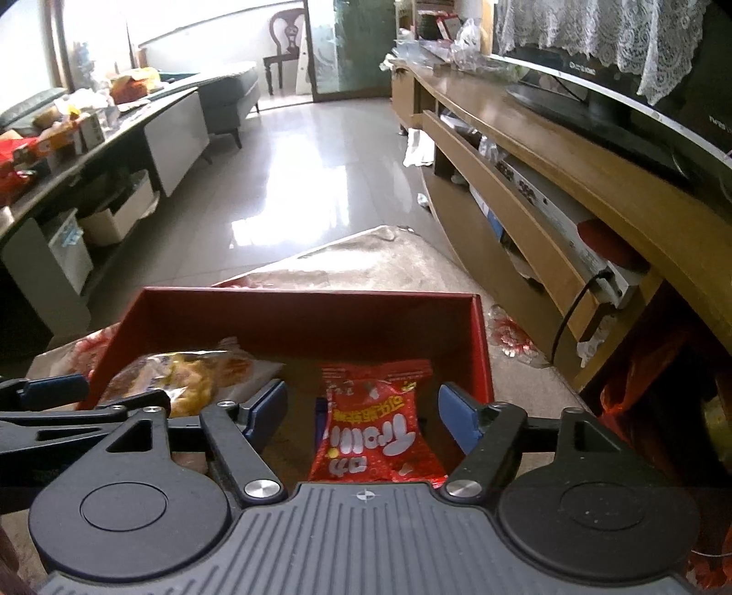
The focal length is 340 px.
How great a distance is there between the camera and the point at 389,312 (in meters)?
0.235

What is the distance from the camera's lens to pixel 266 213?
994 mm

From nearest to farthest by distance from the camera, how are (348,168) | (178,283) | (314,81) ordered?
(178,283) < (348,168) < (314,81)

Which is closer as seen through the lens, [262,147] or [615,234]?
[615,234]

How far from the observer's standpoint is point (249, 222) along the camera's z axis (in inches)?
37.90

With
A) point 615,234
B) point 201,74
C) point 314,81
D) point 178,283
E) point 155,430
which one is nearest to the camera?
point 155,430

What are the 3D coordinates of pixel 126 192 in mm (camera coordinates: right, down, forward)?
(-663, -321, 736)

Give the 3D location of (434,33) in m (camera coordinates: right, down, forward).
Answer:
(0.274, -1.101, 1.014)

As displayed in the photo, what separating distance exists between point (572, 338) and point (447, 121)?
49.3cm

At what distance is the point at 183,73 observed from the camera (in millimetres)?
1687

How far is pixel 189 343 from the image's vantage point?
0.914 ft

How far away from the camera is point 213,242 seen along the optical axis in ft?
2.943

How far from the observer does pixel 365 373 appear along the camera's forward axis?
8.54 inches

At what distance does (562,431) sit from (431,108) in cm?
123.8

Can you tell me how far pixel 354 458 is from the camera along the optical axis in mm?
179

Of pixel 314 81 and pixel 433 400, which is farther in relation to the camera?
pixel 314 81

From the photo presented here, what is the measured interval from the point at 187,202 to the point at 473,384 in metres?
1.231

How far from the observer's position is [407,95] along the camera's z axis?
1094 millimetres

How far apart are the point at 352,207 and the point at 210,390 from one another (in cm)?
86.5

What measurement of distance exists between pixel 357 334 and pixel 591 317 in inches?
8.42

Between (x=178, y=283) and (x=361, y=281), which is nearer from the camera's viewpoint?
(x=361, y=281)

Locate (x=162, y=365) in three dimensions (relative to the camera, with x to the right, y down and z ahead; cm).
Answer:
(-14.2, 3.9, 20.4)

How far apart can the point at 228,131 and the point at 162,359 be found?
1.551 meters
